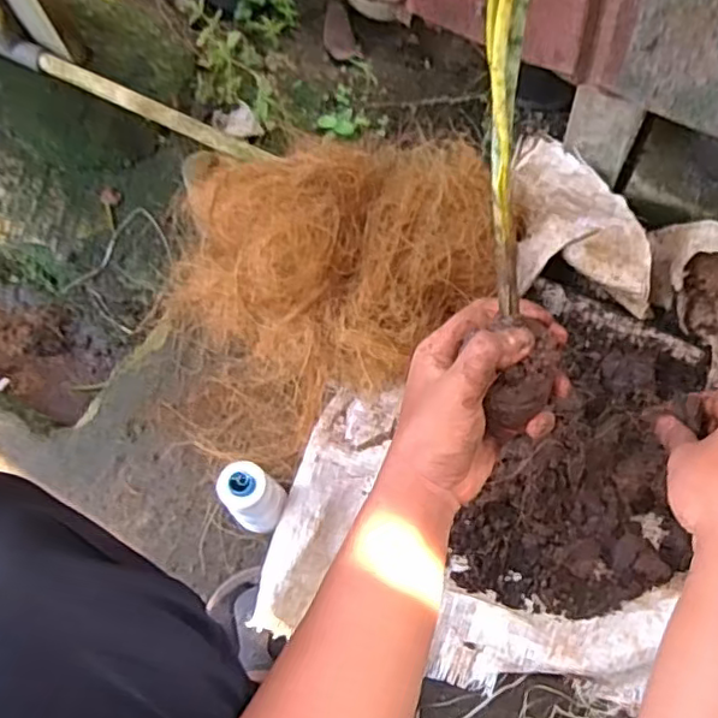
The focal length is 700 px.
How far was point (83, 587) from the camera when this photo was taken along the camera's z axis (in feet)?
1.109

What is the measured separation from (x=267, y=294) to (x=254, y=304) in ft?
0.100

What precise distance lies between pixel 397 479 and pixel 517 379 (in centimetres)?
9.3

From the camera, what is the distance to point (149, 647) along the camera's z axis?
0.353 meters

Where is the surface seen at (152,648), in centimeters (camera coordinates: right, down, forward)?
(-10.5, 15.3, 35.4)

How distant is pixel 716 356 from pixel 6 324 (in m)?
0.946

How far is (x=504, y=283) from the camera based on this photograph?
15.88 inches

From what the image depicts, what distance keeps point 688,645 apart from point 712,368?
1.717ft

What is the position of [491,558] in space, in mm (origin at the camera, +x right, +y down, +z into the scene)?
(147, 224, 726)

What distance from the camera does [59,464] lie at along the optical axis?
2.758ft

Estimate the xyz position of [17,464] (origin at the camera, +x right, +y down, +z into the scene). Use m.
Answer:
(-0.382, 0.135, 0.849)

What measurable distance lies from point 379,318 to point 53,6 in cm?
52.8

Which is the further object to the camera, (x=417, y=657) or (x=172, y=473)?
(x=172, y=473)

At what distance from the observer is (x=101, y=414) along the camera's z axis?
2.821 feet

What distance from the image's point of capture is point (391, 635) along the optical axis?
14.69 inches

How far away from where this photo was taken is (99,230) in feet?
3.156

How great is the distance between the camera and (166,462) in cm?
81.6

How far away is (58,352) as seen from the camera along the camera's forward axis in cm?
104.4

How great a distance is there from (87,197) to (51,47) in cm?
16.5
